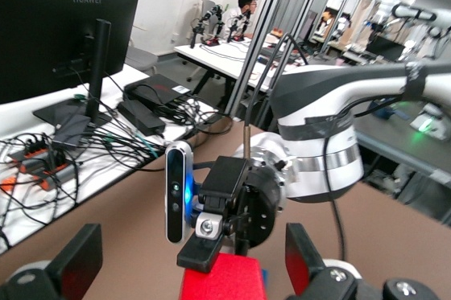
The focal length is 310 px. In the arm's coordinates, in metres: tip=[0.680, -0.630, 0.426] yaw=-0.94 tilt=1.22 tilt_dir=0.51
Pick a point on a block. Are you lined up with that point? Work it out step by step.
Block: at (222, 279)
Spot straight below the gripper: below the picture
Error right in the picture ≈ 0.046 m
Error up in the picture ≈ 0.043 m
Picture right, in the arm's axes = (cos(yaw), sin(yaw)) = (cos(-0.94), sin(-0.94)) = (0.590, -0.808)
Picture up, in the arm's axes = (-sin(yaw), cos(yaw)) = (0.808, 0.590)
Move = error right * picture right + error up * picture up = 0.046 * (0.590, -0.808) + 0.043 * (0.808, 0.590) = (0.062, -0.012) m
Target = tip + move = (0.680, -0.630) + (0.062, -0.012) = (0.742, -0.642) m
Distance to move = sqrt(0.062^2 + (-0.012)^2) = 0.063 m
Lined up (within 0.02 m)? 0.063 >= 0.02, so no
